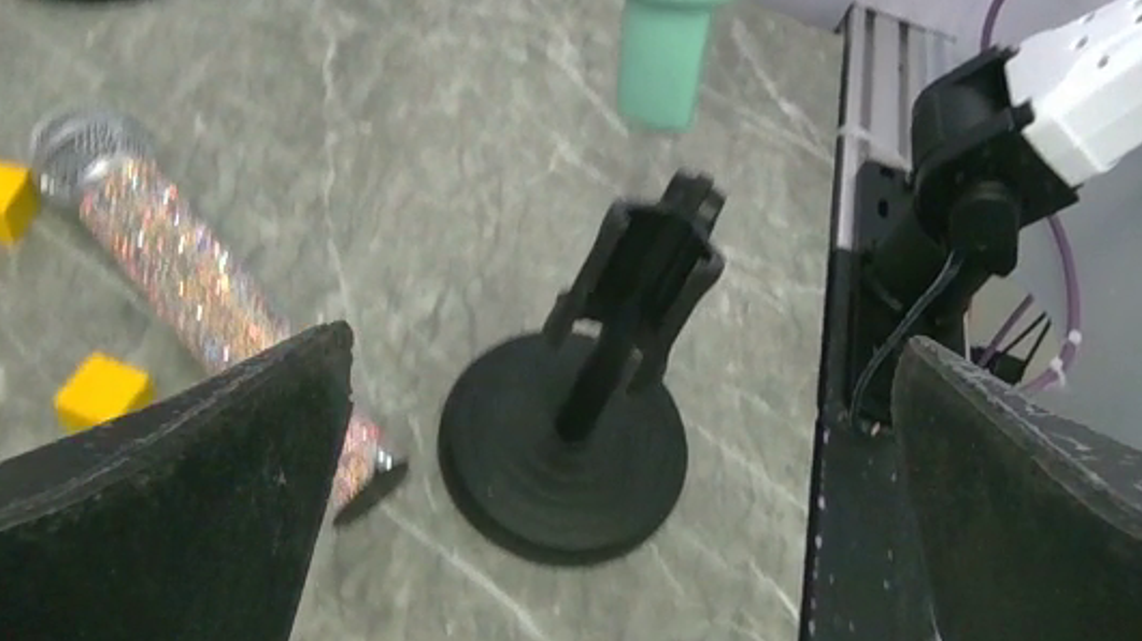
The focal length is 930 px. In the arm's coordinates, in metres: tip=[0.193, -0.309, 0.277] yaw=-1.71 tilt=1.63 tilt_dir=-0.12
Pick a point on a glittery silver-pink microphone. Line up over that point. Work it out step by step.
Glittery silver-pink microphone: pixel (179, 265)
Spot straight below the gripper: below the picture
Gap right in the picture ≈ -0.142 m
Gap up in the picture ≈ 0.164 m
Picture right, in the arm's axes = (cos(yaw), sin(yaw)) = (cos(-1.71), sin(-1.71)) = (-0.139, -0.990)
Picture up, in the arm's axes = (-sin(yaw), cos(yaw)) = (0.990, -0.139)
Move = gap right × picture right + gap up × picture up = -0.142 × (-0.139, -0.990) + 0.164 × (0.990, -0.139) = (0.182, 0.118) m
Goal = tip + move = (0.193, -0.309) + (0.182, 0.118) = (0.375, -0.191) m
Distance to move = √(0.182² + 0.118²) = 0.217 m
Already lined up (within 0.02 m)? 0.217 ≥ 0.02, so no
